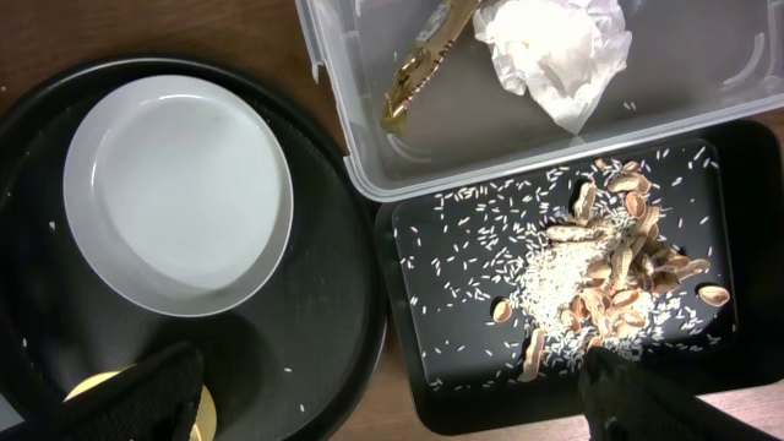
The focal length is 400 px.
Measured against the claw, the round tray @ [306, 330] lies left.
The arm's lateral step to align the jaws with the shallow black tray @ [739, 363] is twenty-seven centimetres to the right.
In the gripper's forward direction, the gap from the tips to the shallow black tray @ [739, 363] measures sixteen centimetres.
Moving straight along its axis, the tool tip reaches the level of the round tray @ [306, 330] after nineteen centimetres.
